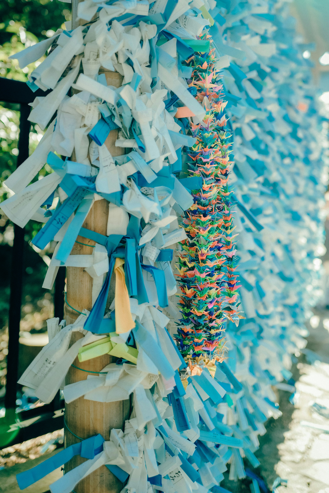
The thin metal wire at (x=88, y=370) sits 19.4 in from the camera.
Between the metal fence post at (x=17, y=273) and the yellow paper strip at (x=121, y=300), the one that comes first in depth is the yellow paper strip.
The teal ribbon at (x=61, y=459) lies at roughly 19.1 in from the camera.
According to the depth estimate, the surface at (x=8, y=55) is 33.0 in from the camera.
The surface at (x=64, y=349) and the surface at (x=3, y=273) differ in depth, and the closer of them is the surface at (x=64, y=349).
